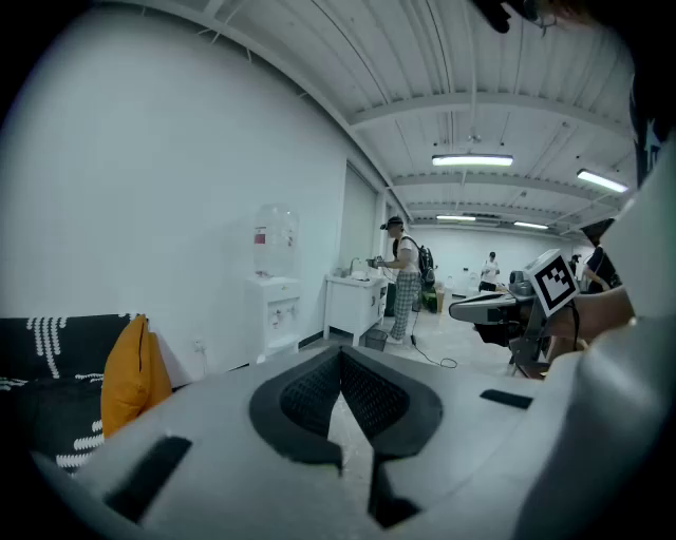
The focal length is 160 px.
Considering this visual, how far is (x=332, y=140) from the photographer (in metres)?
1.666

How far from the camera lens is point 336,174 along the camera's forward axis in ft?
5.965

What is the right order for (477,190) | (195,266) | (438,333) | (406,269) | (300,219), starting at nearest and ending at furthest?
(195,266), (300,219), (406,269), (438,333), (477,190)

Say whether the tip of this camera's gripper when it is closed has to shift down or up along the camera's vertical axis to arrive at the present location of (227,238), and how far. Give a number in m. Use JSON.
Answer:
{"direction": "up", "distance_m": 0.260}

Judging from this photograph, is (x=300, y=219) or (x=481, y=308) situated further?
(x=300, y=219)

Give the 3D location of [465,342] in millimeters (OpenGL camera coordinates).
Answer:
(1884, -1082, -1864)

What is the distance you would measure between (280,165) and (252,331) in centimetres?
133.2

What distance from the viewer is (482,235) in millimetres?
3986

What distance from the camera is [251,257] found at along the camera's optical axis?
1.110 m

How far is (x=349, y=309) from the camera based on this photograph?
1757 millimetres

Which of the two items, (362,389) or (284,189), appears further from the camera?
(284,189)

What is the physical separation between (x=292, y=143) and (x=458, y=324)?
3.811m

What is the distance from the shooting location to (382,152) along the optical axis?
7.699 ft

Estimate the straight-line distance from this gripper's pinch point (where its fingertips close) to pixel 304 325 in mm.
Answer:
1688

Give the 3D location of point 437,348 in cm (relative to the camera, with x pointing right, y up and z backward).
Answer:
(130.8, -104.1, -176.0)

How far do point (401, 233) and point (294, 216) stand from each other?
4.320ft

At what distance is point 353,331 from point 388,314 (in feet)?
4.114

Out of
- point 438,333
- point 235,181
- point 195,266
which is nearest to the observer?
point 195,266

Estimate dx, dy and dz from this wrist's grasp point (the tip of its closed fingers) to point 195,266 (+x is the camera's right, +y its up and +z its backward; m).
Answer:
(-0.885, 0.072, -0.686)

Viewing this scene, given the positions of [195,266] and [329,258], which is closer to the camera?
[195,266]

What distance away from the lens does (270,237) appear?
91.3 centimetres

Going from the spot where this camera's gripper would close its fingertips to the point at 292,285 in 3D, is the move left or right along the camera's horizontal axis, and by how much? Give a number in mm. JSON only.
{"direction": "left", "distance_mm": 297}

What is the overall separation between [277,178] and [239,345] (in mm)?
1387

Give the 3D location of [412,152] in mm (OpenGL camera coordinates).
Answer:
(1258, 1978, -2185)

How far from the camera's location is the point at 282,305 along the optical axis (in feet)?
3.126

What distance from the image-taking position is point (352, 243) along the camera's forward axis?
2.600m

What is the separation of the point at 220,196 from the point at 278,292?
751 mm
